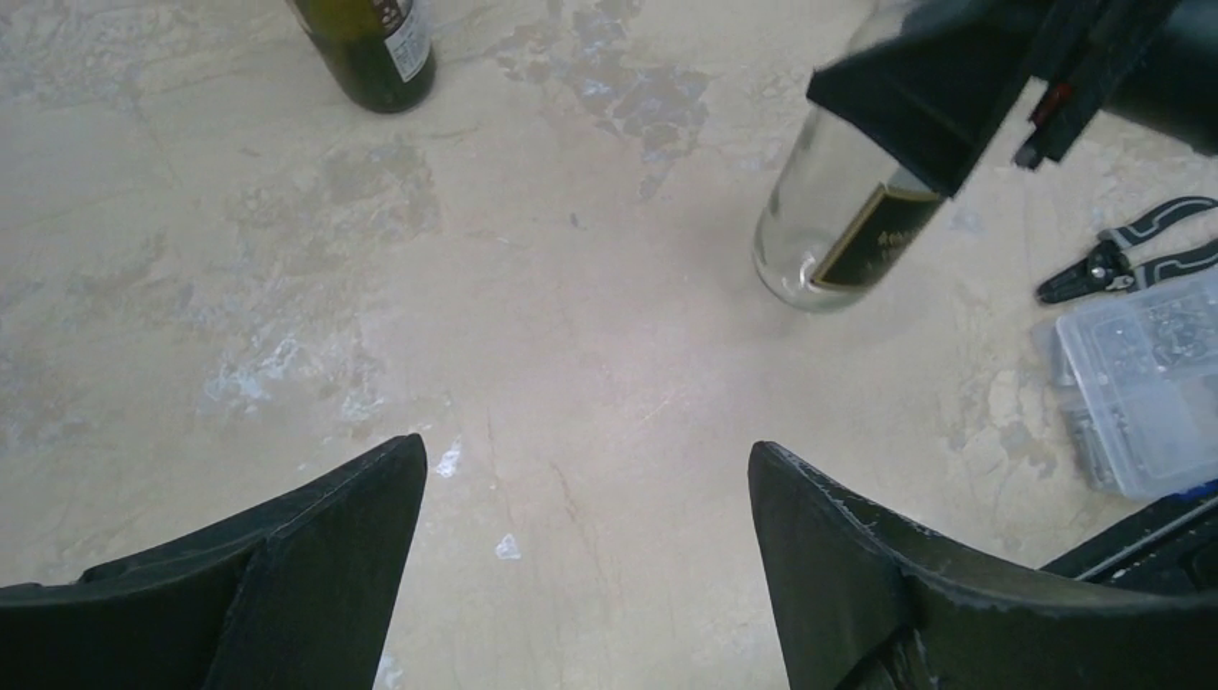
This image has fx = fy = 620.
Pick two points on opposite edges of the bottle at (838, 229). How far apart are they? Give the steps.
Real size ≈ 7.5 cm
Opposite edges: (779, 181), (887, 269)
Apparent size = √((887 - 779)² + (269 - 181)²) = 139 px
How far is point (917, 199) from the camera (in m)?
0.281
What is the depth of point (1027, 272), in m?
0.476
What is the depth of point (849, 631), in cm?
8.6
